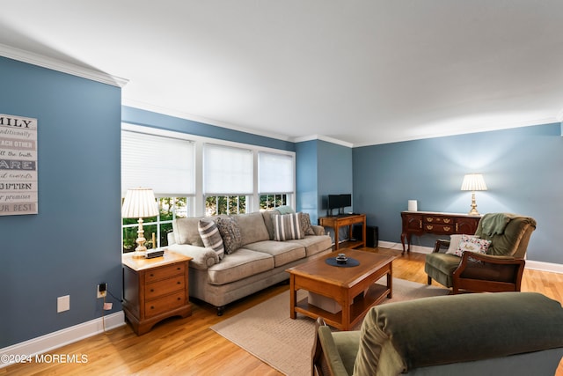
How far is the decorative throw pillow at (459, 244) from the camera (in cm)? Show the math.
Edges: (446, 253), (475, 236)
Real span: about 44.8 cm
Span in the image = sqrt((475 - 446)^2 + (253 - 236)^2) = 34 px
Focal length: about 250 px
Distance from the camera = focal length * real span / span in the image = 250 * 44.8 / 34 = 329.4 cm
